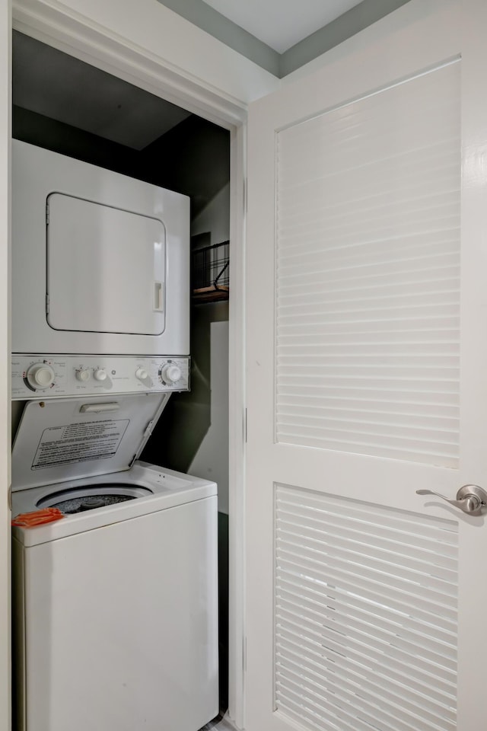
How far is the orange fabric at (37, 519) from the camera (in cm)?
129.1
